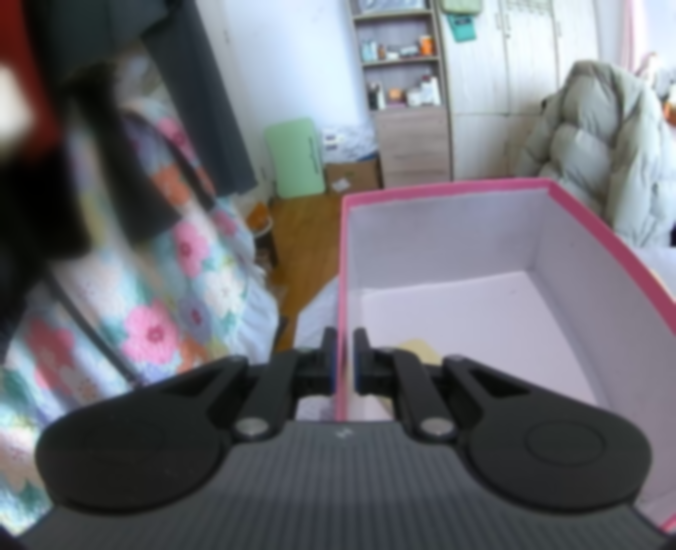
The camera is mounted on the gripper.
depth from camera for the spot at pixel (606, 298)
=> I'd say 179 mm.
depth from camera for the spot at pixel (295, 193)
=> It's 2428 mm away.
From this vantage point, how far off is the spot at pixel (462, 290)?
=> 304 mm or so.
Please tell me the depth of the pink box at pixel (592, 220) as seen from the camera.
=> It's about 191 mm away.
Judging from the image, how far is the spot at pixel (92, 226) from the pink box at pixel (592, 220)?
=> roughly 719 mm
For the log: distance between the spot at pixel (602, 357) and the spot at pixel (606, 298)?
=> roughly 50 mm
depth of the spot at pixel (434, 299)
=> Somewhere near 303 mm.
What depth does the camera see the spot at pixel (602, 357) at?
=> Close to 182 mm.
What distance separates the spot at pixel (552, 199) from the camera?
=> I'd estimate 245 mm.
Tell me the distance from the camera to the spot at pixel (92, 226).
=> The depth is 452 mm.
